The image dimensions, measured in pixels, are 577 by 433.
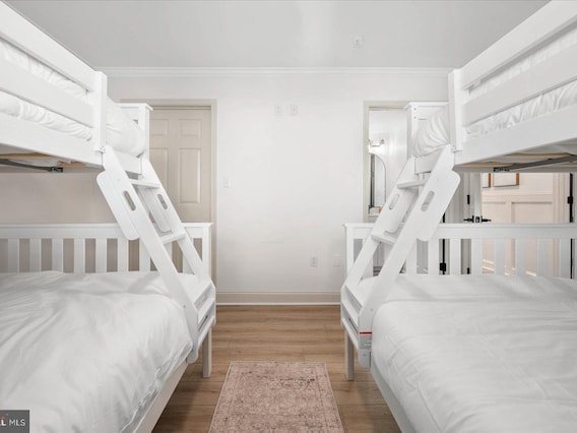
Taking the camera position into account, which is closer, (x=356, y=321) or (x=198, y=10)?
(x=356, y=321)

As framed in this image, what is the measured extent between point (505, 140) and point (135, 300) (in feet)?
4.36

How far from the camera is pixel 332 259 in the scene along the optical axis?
3.43m

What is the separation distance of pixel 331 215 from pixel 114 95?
7.98ft

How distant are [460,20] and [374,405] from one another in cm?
270

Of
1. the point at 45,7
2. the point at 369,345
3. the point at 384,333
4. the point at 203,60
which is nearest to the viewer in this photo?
the point at 384,333

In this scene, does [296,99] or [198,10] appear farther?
[296,99]

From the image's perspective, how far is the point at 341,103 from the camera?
3421mm

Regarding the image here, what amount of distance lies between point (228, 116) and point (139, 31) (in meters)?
1.00

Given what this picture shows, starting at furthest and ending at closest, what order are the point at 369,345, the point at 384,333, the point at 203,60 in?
1. the point at 203,60
2. the point at 369,345
3. the point at 384,333

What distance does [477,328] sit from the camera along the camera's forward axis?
1.02 m

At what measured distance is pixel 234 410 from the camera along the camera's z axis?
5.20 feet

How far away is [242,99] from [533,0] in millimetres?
2357

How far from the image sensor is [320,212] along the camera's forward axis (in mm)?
3426

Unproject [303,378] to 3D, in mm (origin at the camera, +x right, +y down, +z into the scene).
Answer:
(78, 868, 1878)

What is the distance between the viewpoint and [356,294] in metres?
1.57

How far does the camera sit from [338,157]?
11.2 feet

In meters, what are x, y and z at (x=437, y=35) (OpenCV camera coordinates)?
(1.20, -1.46, 2.84)

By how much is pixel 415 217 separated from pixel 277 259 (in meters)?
2.24

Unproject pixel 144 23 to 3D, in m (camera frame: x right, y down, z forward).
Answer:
(-1.10, -1.47, 2.67)

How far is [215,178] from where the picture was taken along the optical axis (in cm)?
339

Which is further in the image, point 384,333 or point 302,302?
point 302,302

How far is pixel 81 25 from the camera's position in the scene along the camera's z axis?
2684mm
